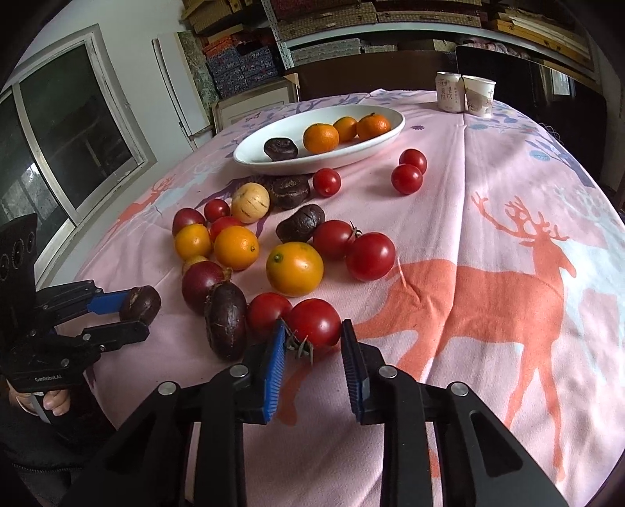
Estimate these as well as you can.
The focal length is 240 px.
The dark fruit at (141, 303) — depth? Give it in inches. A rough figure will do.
around 6 in
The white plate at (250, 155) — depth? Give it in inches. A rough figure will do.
around 13 in
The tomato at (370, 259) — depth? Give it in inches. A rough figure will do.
around 6 in
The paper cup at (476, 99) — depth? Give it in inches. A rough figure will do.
around 12 in
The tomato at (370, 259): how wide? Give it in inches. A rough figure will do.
around 1 in
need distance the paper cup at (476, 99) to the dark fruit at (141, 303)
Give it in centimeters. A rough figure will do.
around 60 cm
